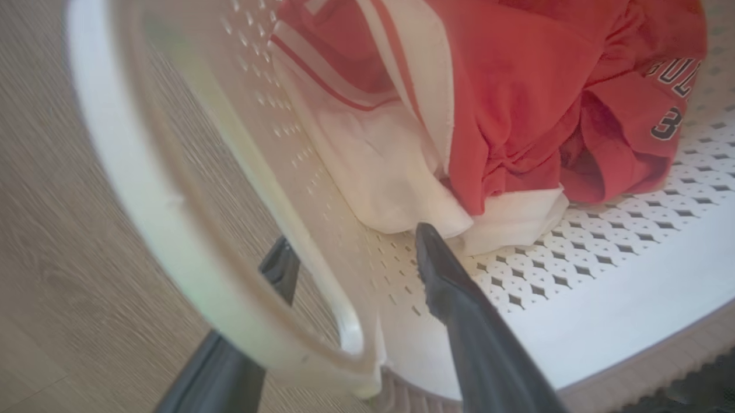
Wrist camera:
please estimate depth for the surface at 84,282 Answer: In this image, the depth of the surface at 84,282 is roughly 23.6 cm.
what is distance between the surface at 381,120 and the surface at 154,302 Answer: The straight-line distance between the surface at 381,120 and the surface at 154,302 is 25.2 cm.
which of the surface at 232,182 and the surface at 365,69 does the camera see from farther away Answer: Depth comparison of the surface at 232,182 and the surface at 365,69: the farther is the surface at 232,182.
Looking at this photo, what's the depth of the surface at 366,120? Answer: By my estimate, the surface at 366,120 is 14.9 cm from the camera.
